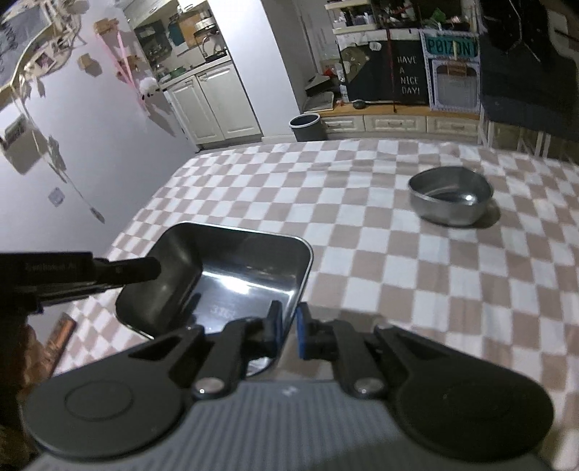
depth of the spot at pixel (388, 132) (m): 1.790
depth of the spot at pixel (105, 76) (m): 0.695
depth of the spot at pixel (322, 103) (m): 1.942
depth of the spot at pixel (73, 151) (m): 0.678
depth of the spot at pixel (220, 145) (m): 2.567
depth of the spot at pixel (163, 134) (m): 1.030
